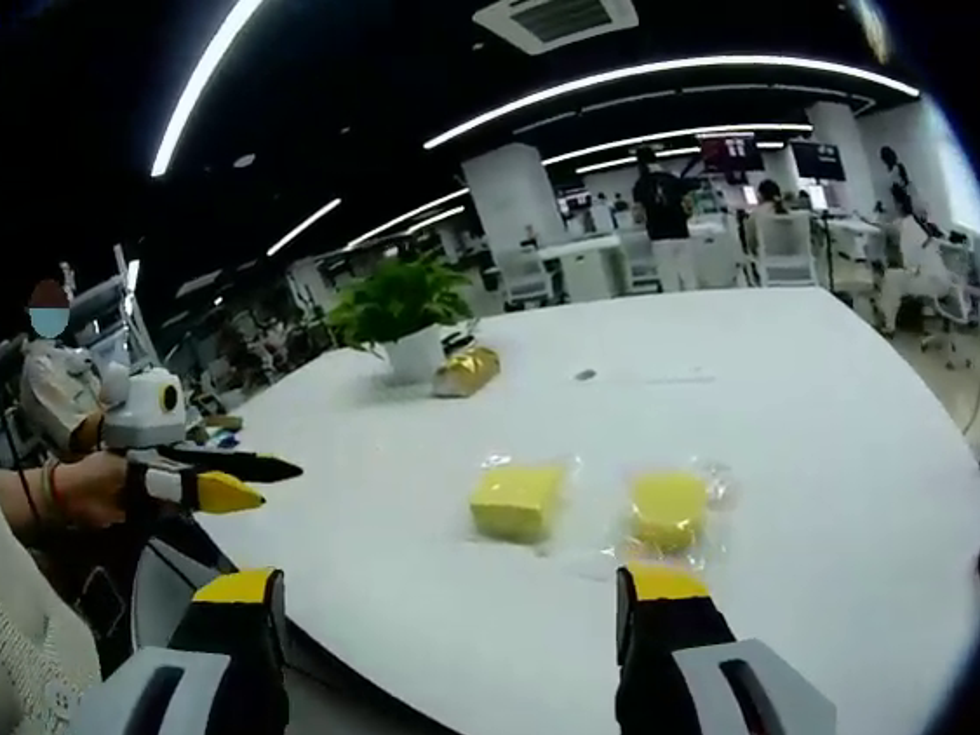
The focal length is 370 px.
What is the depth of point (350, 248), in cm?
506.2
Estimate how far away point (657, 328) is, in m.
0.75
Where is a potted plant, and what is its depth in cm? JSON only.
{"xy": [396, 309], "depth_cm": 79.8}
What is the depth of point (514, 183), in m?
4.75
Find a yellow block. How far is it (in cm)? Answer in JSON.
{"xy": [514, 500], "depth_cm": 36.8}
